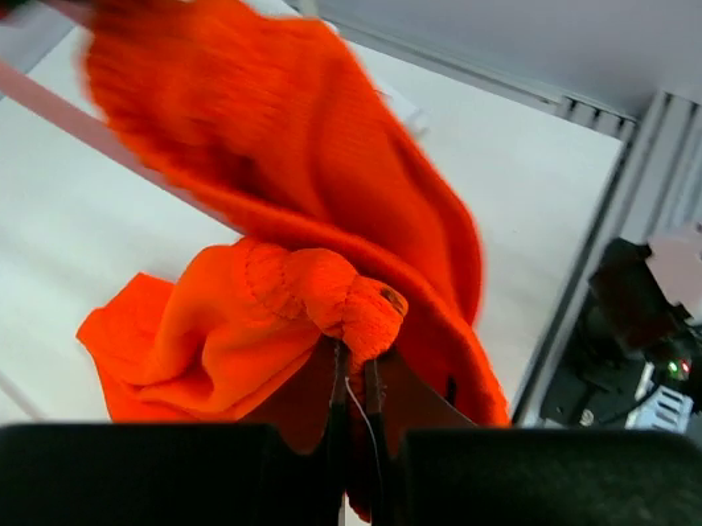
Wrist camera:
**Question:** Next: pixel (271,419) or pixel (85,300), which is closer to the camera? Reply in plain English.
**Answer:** The closer one is pixel (271,419).

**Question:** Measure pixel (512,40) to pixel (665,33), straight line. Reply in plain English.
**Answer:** ~0.171 metres

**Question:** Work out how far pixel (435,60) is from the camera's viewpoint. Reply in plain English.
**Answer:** Pixel (435,60) sits about 0.658 metres away.

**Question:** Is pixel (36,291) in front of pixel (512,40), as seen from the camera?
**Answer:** yep

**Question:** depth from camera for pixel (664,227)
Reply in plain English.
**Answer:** Its depth is about 0.522 metres.

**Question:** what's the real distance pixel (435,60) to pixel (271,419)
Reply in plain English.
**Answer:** 0.655 metres

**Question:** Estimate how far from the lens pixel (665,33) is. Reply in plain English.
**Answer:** Somewhere near 0.537 metres.

